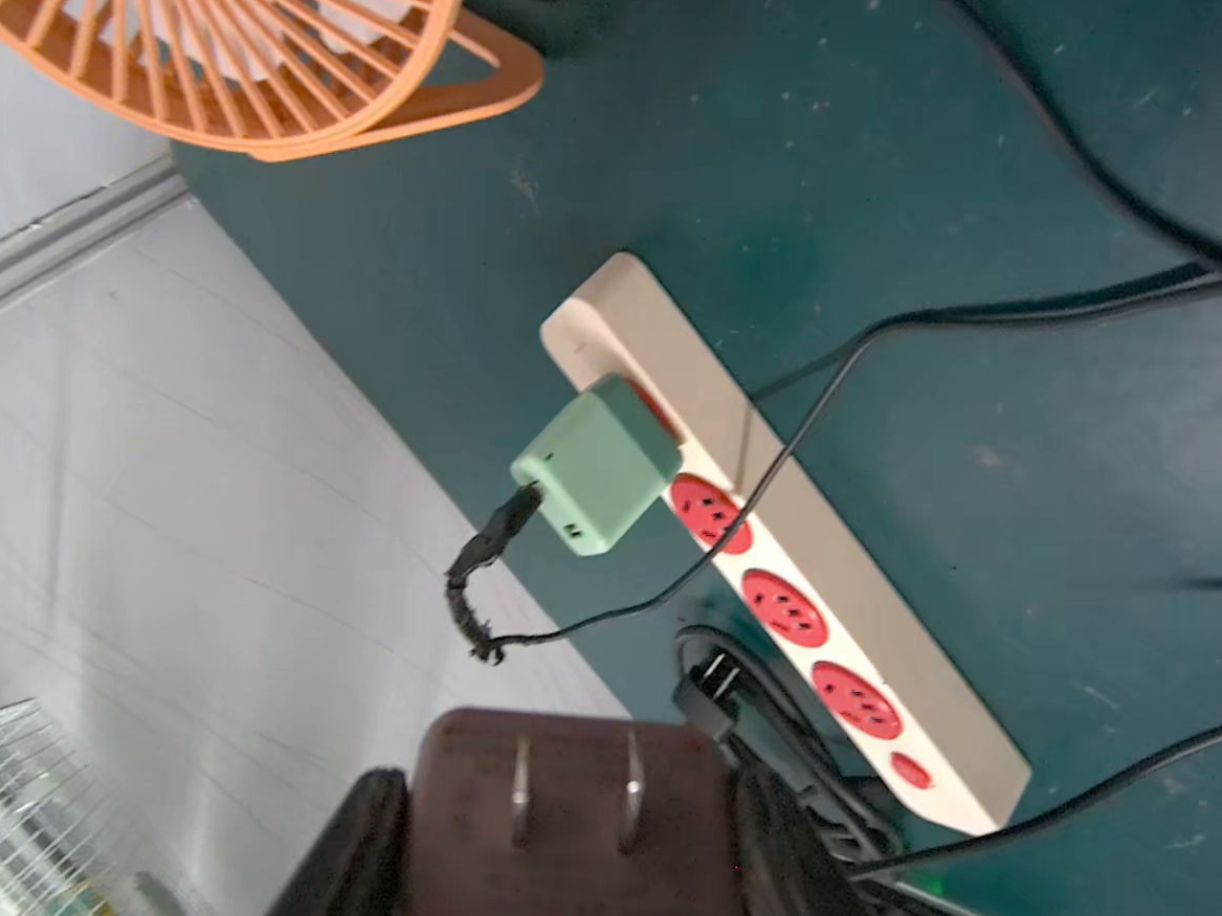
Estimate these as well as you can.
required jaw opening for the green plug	50 millimetres
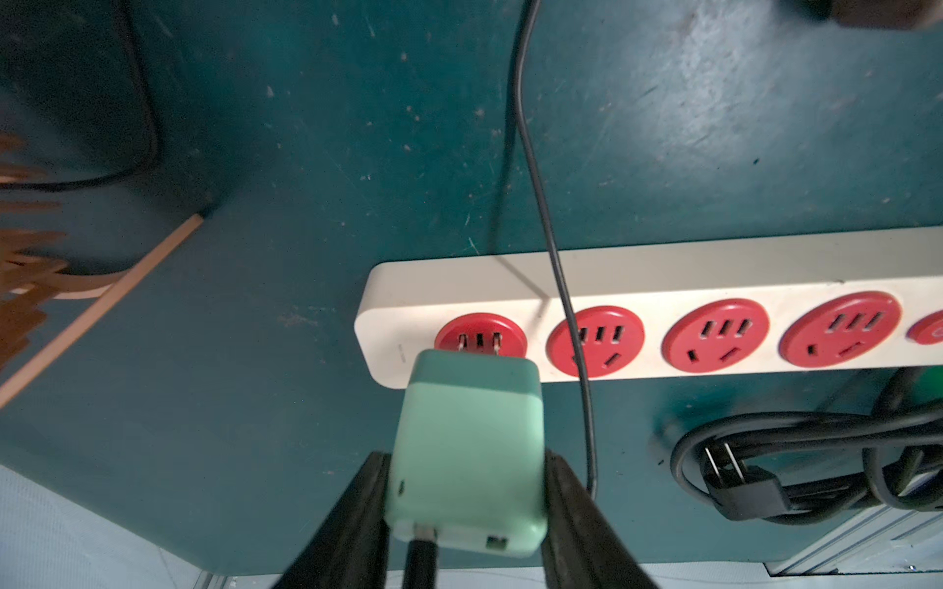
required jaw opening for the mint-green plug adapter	39 millimetres
